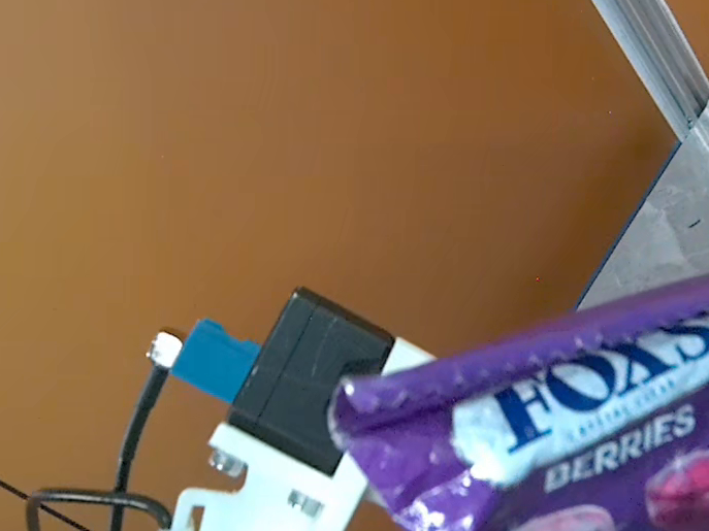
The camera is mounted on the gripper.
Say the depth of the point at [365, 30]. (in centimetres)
Approximately 56.3 cm
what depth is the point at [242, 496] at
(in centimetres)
Approximately 15.2 cm
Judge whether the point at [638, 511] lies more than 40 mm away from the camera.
Yes
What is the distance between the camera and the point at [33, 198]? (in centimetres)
Approximately 49.4 cm
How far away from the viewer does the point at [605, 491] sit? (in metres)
Approximately 0.092 m
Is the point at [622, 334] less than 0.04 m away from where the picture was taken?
No
